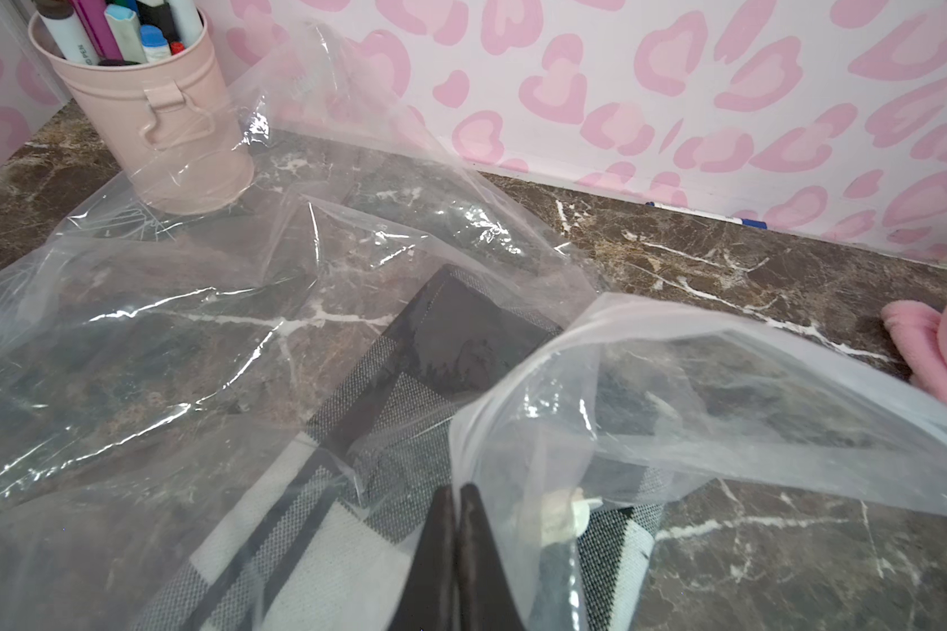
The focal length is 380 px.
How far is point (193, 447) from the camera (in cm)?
22.7
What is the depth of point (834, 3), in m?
0.291
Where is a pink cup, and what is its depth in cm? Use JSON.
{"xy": [158, 110], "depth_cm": 23.9}
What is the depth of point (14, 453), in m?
0.211
